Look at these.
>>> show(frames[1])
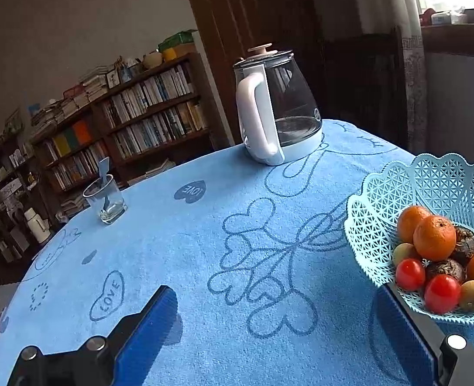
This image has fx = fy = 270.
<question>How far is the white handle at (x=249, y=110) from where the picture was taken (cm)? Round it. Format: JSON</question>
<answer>{"estimate_cm": 37}</answer>
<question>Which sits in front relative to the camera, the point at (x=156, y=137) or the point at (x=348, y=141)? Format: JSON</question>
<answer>{"estimate": "point at (x=348, y=141)"}</answer>
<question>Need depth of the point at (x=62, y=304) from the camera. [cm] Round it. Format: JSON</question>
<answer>{"estimate_cm": 32}</answer>
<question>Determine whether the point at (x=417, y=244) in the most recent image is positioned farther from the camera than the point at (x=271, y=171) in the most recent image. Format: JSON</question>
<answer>{"estimate": false}</answer>
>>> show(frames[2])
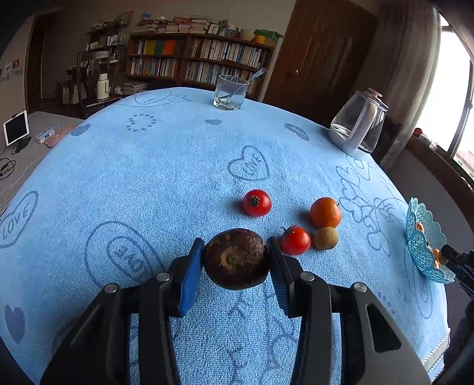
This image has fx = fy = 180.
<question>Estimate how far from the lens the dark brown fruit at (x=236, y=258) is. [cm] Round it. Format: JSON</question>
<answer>{"estimate_cm": 10}</answer>
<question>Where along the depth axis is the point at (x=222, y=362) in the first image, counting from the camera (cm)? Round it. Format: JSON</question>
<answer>{"estimate_cm": 19}</answer>
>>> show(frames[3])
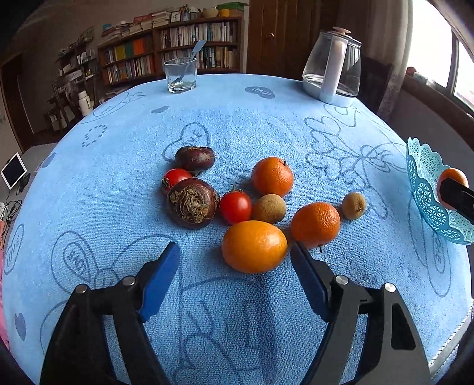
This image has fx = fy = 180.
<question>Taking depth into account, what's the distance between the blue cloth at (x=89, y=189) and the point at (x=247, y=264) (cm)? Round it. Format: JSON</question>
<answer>{"estimate_cm": 19}</answer>
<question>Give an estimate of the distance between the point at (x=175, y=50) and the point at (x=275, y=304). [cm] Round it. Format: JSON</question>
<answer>{"estimate_cm": 195}</answer>
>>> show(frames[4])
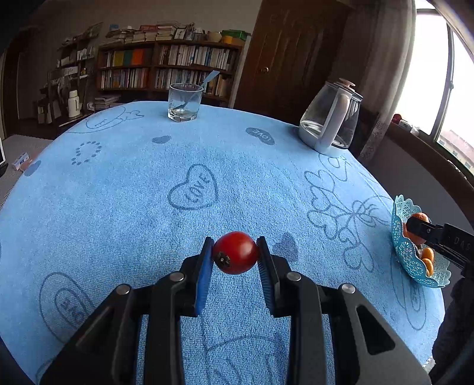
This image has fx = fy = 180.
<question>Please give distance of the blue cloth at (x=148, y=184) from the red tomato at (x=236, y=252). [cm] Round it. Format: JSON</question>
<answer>{"estimate_cm": 15}</answer>
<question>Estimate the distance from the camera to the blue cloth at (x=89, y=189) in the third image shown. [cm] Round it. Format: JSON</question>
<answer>{"estimate_cm": 16}</answer>
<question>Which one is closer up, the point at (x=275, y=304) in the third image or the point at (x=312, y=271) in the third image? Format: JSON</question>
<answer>{"estimate": "point at (x=312, y=271) in the third image"}</answer>
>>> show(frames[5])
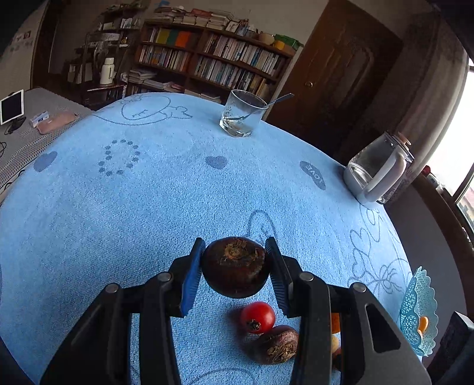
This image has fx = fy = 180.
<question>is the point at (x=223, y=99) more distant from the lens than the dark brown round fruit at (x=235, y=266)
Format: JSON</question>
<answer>{"estimate": true}</answer>
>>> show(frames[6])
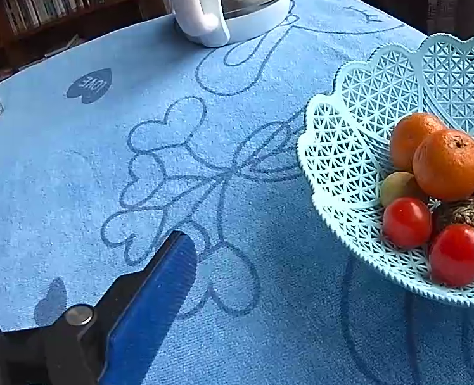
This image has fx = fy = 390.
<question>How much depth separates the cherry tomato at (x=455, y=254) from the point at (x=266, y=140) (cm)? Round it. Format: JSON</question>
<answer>{"estimate_cm": 14}</answer>
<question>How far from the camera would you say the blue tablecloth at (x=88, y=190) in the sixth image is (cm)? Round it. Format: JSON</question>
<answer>{"estimate_cm": 30}</answer>
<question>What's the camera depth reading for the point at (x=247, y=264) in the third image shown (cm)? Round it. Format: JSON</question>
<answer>{"estimate_cm": 11}</answer>
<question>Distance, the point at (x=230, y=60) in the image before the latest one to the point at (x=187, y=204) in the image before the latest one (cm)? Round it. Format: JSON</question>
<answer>{"estimate_cm": 165}</answer>
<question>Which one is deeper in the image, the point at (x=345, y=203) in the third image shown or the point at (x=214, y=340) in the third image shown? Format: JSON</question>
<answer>{"estimate": "point at (x=345, y=203) in the third image shown"}</answer>
